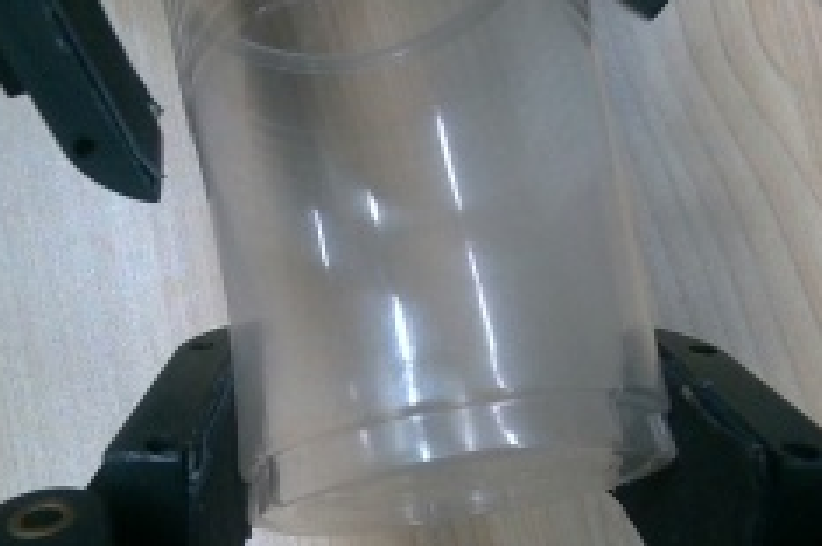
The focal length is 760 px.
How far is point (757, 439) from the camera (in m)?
0.07
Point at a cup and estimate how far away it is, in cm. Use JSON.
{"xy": [421, 229], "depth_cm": 7.6}
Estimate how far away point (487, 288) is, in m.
0.07
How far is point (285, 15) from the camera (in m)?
0.08
